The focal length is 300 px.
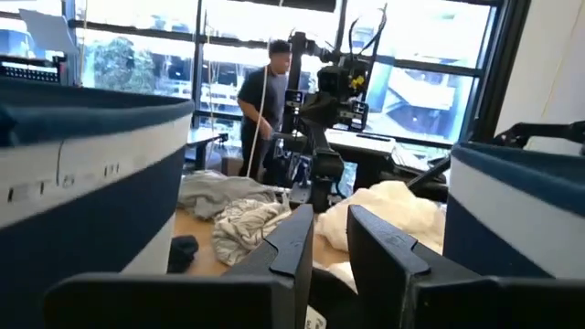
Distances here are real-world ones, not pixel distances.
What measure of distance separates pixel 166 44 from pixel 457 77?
11.078 feet

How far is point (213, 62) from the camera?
340.1 centimetres

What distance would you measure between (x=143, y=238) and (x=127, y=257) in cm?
1.9

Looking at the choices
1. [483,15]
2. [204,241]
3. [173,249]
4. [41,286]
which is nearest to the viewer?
[41,286]

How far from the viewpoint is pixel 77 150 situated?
10.6cm

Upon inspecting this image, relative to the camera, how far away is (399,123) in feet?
11.551

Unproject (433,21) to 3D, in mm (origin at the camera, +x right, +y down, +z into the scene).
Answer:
(1553, -1637, 3287)

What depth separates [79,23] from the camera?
3.299 meters

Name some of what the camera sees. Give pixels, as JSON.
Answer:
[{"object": "person", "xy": [266, 101]}]

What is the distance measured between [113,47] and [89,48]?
27.9cm

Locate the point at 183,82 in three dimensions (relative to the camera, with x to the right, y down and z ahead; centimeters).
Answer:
(-129.6, -98.2, 341.4)

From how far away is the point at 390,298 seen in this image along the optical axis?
6.3cm

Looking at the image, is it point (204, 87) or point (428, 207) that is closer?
point (428, 207)

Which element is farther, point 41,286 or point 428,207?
point 428,207

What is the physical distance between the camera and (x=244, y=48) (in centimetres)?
340.2

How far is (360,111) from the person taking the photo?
1.873ft

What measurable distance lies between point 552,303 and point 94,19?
14.151ft

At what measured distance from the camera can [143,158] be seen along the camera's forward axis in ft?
0.540
